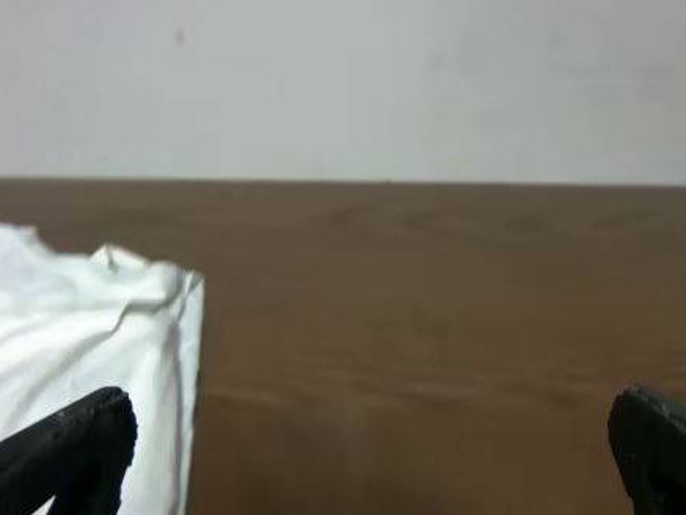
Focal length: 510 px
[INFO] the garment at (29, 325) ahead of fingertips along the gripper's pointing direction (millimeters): 179
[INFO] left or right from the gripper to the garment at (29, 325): left
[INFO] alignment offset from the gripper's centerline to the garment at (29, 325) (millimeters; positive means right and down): -210, 113
